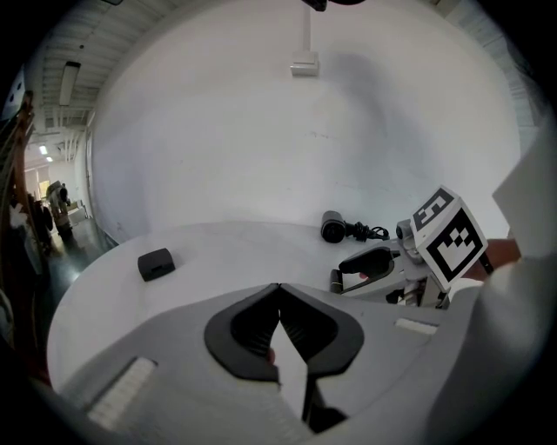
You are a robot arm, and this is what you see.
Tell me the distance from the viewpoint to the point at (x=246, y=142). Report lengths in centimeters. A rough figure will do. 42 cm
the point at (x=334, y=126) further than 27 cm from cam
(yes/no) yes
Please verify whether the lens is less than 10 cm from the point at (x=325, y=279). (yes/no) no
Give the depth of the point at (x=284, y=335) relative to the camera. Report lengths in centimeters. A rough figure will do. 13 cm
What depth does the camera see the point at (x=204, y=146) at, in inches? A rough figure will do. 18 in
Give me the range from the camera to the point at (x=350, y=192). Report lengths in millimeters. 406 mm
